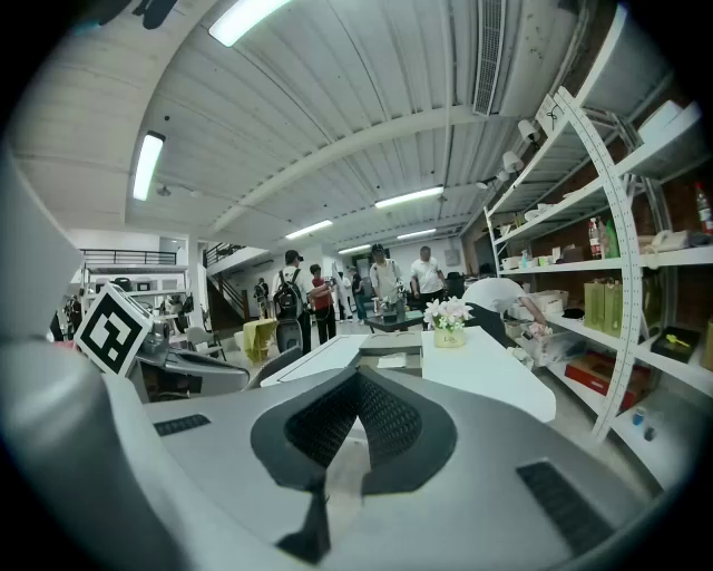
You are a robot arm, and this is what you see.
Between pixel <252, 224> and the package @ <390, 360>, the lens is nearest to the package @ <390, 360>.
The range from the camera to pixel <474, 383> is 0.34 m.
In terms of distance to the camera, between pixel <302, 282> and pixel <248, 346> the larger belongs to pixel <248, 346>.
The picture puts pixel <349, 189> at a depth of 2.92 m.
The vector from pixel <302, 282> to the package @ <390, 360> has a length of 1.71 m.
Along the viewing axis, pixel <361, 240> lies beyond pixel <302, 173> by 3.34 m.
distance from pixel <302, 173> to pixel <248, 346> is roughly 2.80 m
